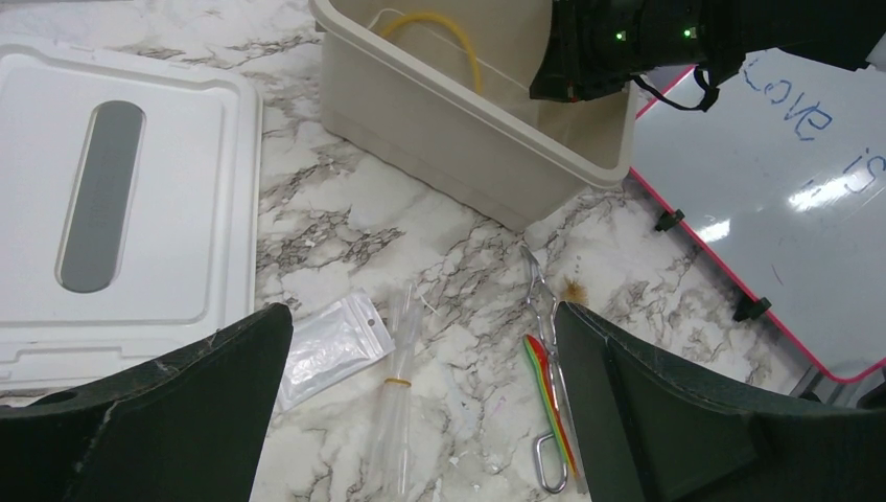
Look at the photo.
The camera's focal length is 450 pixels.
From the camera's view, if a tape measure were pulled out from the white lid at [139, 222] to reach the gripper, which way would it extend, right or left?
right

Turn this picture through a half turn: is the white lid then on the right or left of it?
right

